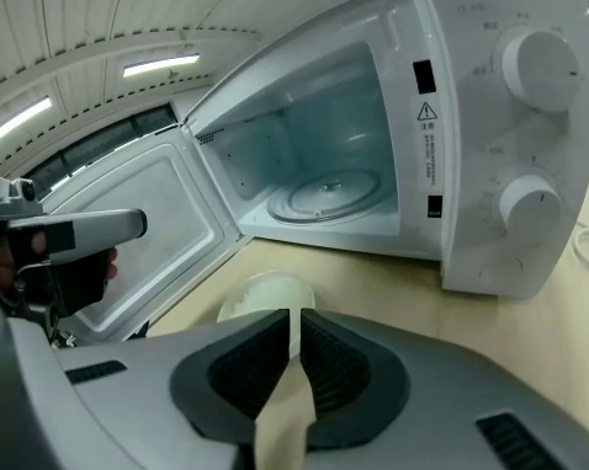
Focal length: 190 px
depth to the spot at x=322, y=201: 11.9 in.
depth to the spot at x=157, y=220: 10.3 in.
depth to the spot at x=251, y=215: 14.2 in.
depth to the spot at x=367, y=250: 8.5 in.
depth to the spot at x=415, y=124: 4.2 in.
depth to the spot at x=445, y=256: 5.7 in.
